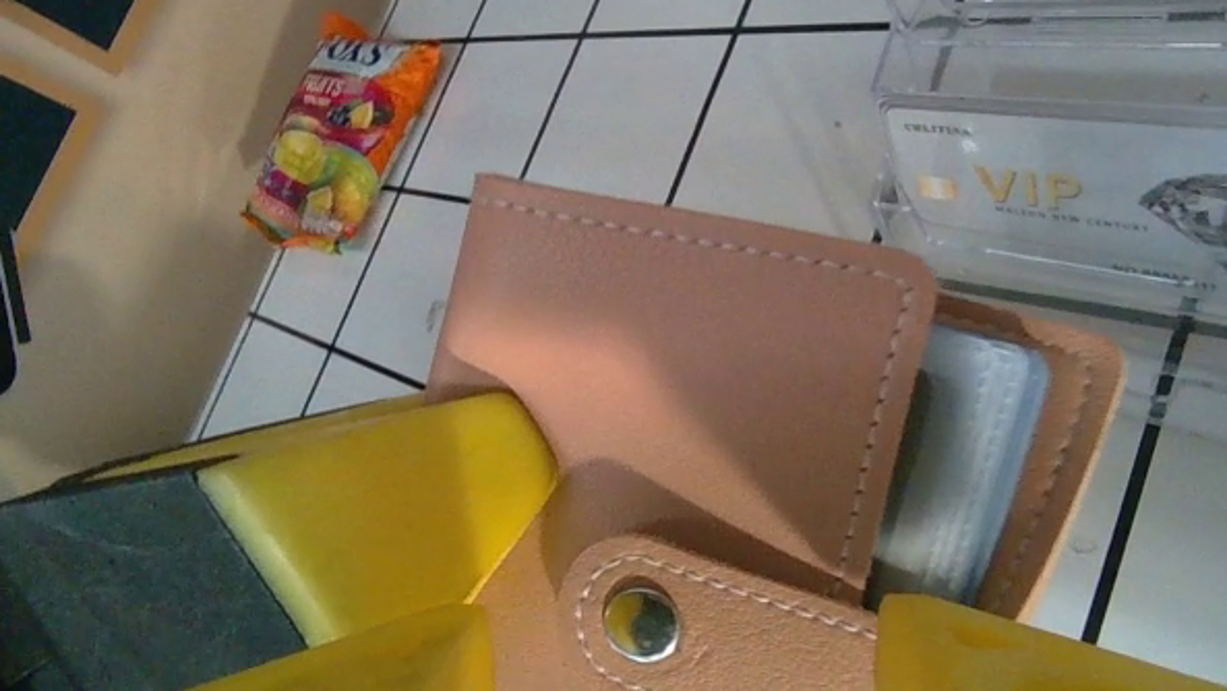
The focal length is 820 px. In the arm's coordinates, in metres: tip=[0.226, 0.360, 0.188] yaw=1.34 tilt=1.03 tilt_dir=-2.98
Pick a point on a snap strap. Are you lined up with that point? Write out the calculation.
Snap strap: pixel (725, 636)
Spot straight below the gripper: (705, 649)
Error right in the image ≈ 0.003 m
Error up in the image ≈ 0.002 m
Image right, in the arm's axes = (cos(yaw), sin(yaw)) = (cos(1.34), sin(1.34)) = (0.229, 0.973)
Image up, in the arm's axes = (-sin(yaw), cos(yaw)) = (-0.973, 0.229)
Move = error right × image right + error up × image up = 0.003 × (0.229, 0.973) + 0.002 × (-0.973, 0.229) = (-0.001, 0.003) m
Goal = tip + move = (0.226, 0.360) + (-0.001, 0.003) = (0.225, 0.363) m
Distance to move = √((-0.001)² + 0.003²) = 0.003 m
Lined up (within 0.02 m)? 0.003 < 0.02, so yes
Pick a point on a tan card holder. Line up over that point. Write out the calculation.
Tan card holder: pixel (704, 356)
Spot straight below the gripper: (705, 649)
Error right in the image ≈ 0.007 m
Error up in the image ≈ 0.033 m
Image right, in the arm's axes = (cos(yaw), sin(yaw)) = (cos(1.34), sin(1.34)) = (0.229, 0.973)
Image up, in the arm's axes = (-sin(yaw), cos(yaw)) = (-0.973, 0.229)
Move = error right × image right + error up × image up = 0.007 × (0.229, 0.973) + 0.033 × (-0.973, 0.229) = (-0.031, 0.014) m
Goal = tip + move = (0.226, 0.360) + (-0.031, 0.014) = (0.195, 0.374) m
Distance to move = √((-0.031)² + 0.014²) = 0.034 m
Already lined up (within 0.02 m)? 0.034 ≥ 0.02, so no
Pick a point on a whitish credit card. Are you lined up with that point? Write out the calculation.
Whitish credit card: pixel (1076, 193)
Spot straight below the gripper: (705, 649)
Error right in the image ≈ 0.047 m
Error up in the image ≈ 0.113 m
Image right, in the arm's axes = (cos(yaw), sin(yaw)) = (cos(1.34), sin(1.34)) = (0.229, 0.973)
Image up, in the arm's axes = (-sin(yaw), cos(yaw)) = (-0.973, 0.229)
Move = error right × image right + error up × image up = 0.047 × (0.229, 0.973) + 0.113 × (-0.973, 0.229) = (-0.099, 0.072) m
Goal = tip + move = (0.226, 0.360) + (-0.099, 0.072) = (0.127, 0.432) m
Distance to move = √((-0.099)² + 0.072²) = 0.122 m
Lined up (within 0.02 m)? 0.122 ≥ 0.02, so no
